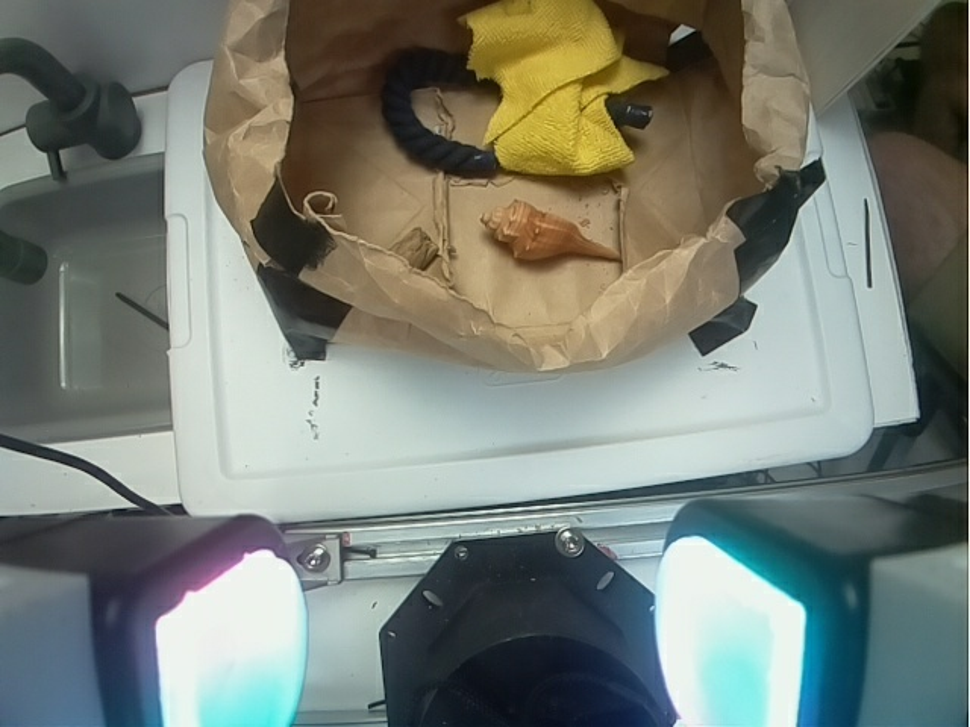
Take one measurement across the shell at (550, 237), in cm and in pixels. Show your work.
Physical size ≈ 2.5 cm
Edges: (541, 260), (559, 217)
Size in the image = sqrt((559 - 541)^2 + (260 - 217)^2) = 47 px
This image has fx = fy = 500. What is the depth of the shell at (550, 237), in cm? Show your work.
Distance = focal length * physical size / size in the image = 500 * 2.5 / 47 = 26.6 cm
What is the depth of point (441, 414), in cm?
28.3
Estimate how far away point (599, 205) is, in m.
0.293
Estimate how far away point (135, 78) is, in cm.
31.4
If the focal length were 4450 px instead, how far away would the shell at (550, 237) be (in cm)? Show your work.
Distance = focal length * physical size / size in the image = 4450 * 2.5 / 47 = 236.7 cm
